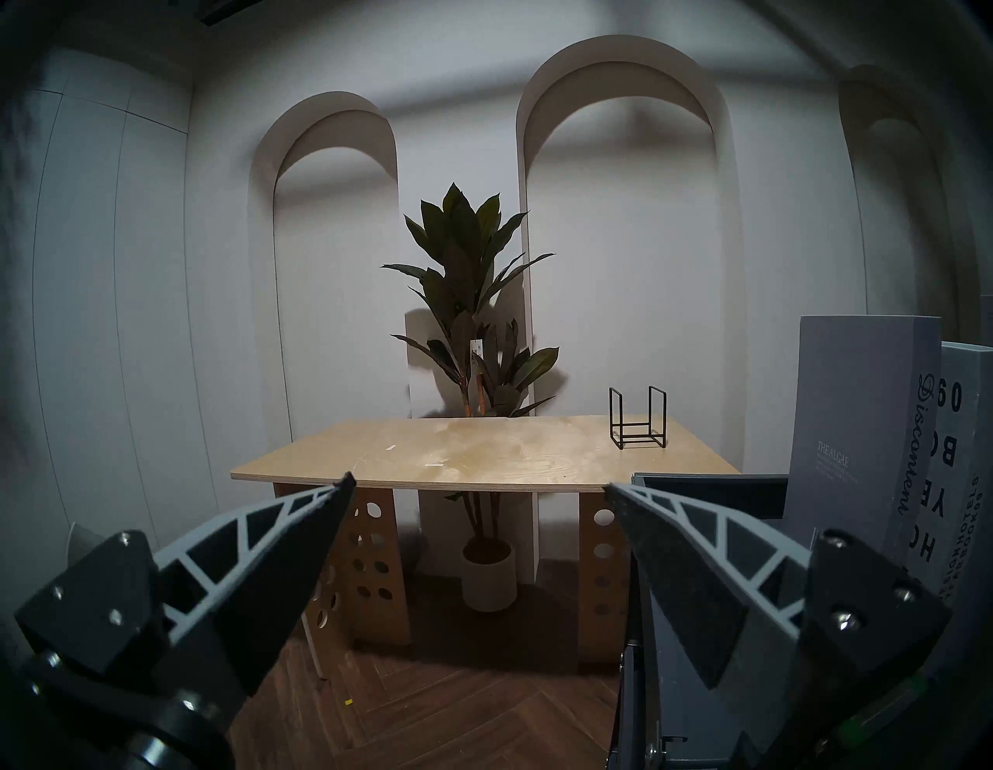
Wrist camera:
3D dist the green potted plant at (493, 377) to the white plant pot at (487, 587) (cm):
78.0
